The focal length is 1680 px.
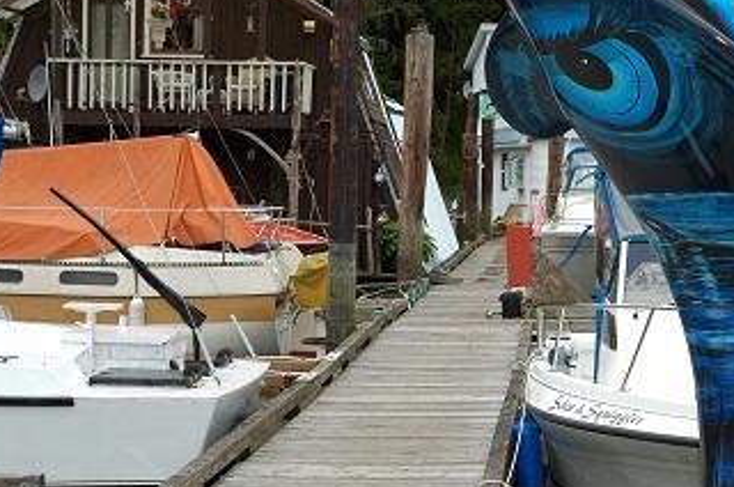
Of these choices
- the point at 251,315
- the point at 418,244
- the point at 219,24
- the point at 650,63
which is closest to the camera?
the point at 650,63

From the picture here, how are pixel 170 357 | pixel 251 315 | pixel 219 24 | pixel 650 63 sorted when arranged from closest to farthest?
pixel 650 63 < pixel 170 357 < pixel 251 315 < pixel 219 24

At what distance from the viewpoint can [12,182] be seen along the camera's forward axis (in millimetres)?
19762

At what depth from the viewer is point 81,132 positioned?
95.5ft

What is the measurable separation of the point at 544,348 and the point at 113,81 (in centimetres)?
1559

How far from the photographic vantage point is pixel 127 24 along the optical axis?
1158 inches

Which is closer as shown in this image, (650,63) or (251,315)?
(650,63)

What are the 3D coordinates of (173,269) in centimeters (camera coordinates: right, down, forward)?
(-206, 28, 1795)

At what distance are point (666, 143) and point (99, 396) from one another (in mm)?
7645

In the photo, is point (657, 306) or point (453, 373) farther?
point (453, 373)

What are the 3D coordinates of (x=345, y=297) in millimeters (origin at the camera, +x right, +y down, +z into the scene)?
(-221, 549, 17120)

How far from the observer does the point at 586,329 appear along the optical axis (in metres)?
18.9

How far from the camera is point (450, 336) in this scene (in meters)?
18.0

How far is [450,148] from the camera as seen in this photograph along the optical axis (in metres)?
52.6

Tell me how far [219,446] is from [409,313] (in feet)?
30.1

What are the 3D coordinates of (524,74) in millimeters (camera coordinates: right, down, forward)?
(531, -570, 5647)

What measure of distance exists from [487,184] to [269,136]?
11551 millimetres

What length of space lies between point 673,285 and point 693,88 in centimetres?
84

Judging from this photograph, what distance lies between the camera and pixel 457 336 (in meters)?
18.0

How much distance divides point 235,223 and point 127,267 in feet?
5.79

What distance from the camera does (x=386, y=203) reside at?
107ft

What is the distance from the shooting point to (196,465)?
411 inches

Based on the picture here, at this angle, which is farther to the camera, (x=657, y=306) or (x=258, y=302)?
(x=258, y=302)
